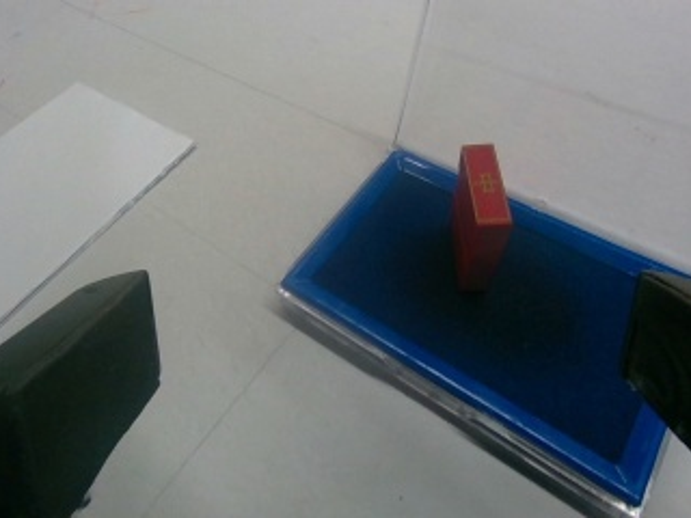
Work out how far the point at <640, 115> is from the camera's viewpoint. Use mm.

Roughly 228 mm.

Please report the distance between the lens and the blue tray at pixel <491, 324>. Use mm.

164 mm or so.

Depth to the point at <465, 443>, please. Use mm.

Somewhere near 159 mm.

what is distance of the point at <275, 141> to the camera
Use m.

I'd estimate 0.243 m.

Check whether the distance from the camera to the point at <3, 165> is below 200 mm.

no

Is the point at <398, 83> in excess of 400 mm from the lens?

no

